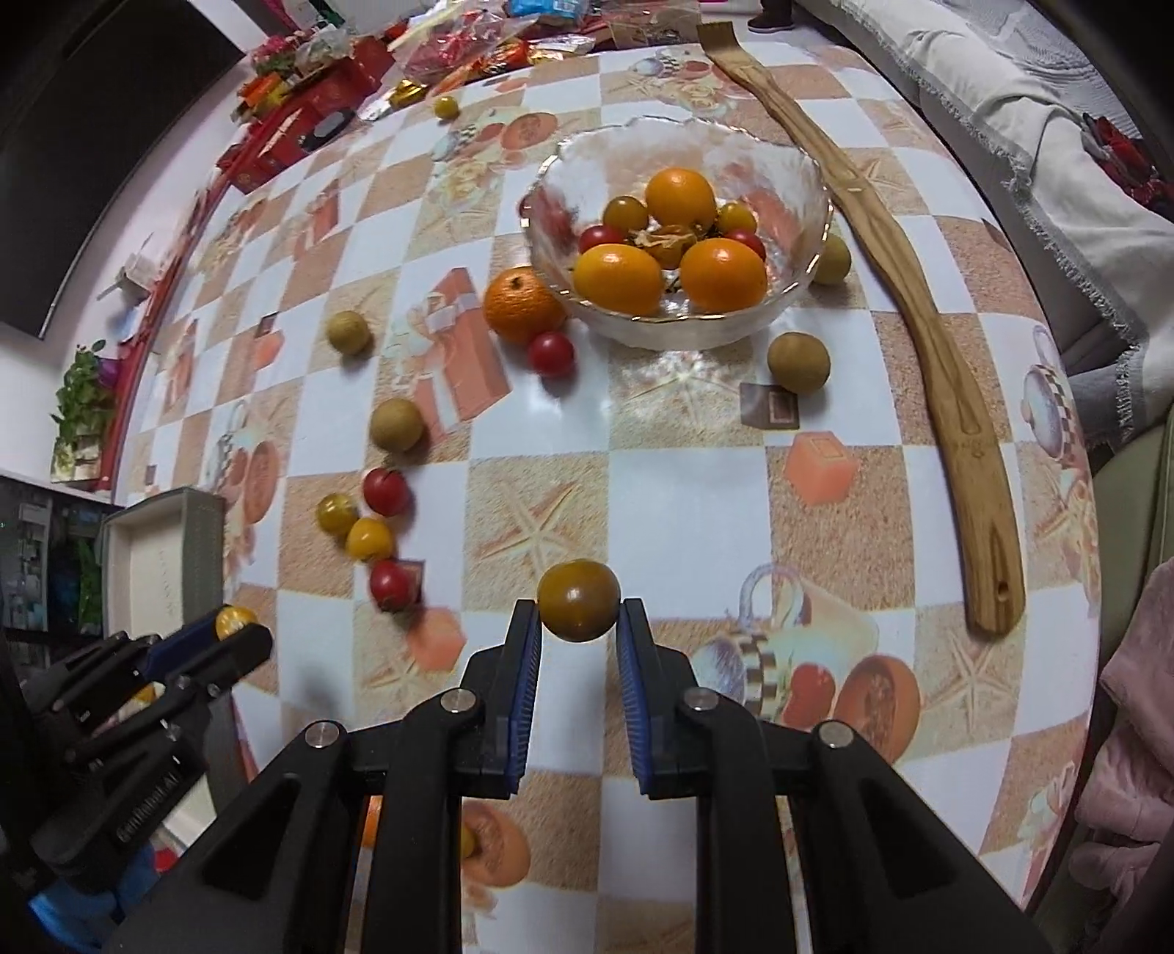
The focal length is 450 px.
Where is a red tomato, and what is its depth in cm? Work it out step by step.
Position in the image: (551, 353)
Edge pixels: (527, 354), (574, 354)
Size in the image = 574 − 527 = 47 px
Real size ≈ 2.0 cm
Depth = focal length × real size ÷ size in the image = 450 × 2.0 ÷ 47 = 19.1 cm
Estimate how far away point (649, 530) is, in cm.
17.0
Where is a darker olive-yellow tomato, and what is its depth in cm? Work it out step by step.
Position in the image: (578, 600)
Edge pixels: (536, 600), (620, 600)
Size in the image = 620 − 536 = 84 px
Real size ≈ 2.1 cm
Depth = focal length × real size ÷ size in the image = 450 × 2.1 ÷ 84 = 11.2 cm
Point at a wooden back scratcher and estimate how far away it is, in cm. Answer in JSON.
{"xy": [947, 397], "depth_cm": 13.7}
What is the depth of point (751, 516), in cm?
16.1
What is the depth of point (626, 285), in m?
0.160
